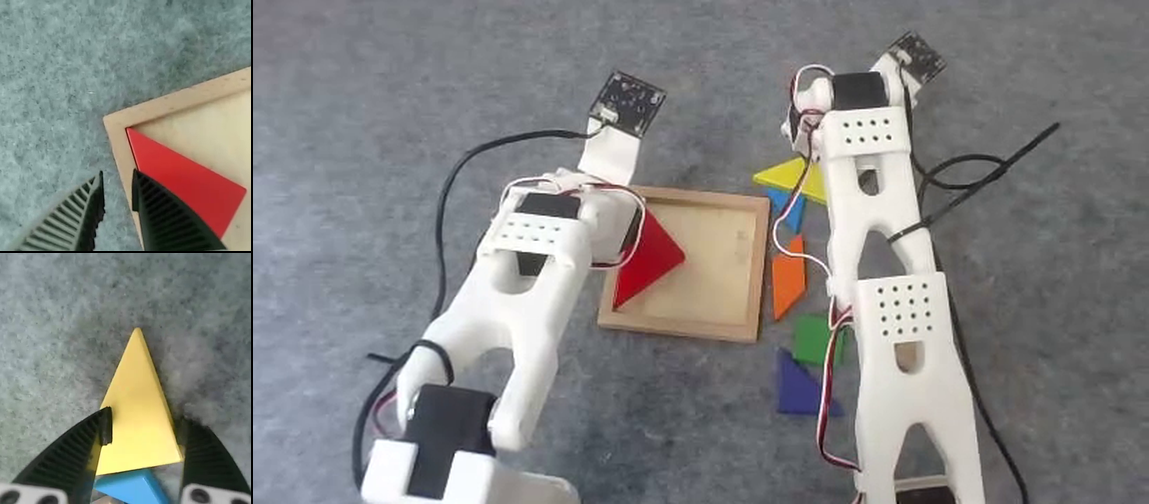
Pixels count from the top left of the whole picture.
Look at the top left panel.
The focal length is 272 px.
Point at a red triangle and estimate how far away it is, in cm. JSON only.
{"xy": [188, 181], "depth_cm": 14.0}
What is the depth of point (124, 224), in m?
0.153
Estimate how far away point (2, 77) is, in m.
0.166
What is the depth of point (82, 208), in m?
0.104
